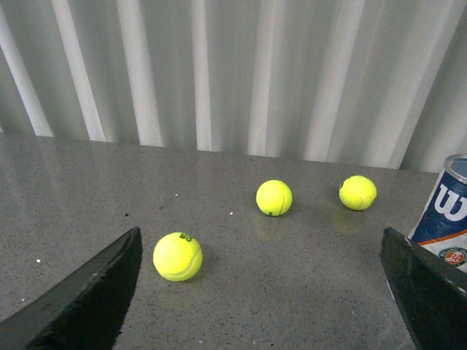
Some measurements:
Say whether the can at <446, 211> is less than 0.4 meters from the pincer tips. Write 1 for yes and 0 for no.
1
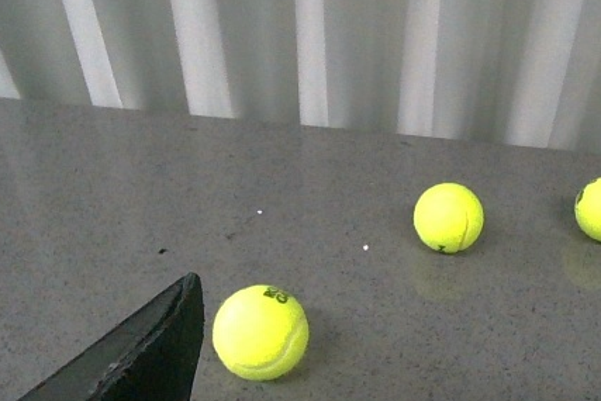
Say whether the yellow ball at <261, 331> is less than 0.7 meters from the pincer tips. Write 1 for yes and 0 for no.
1
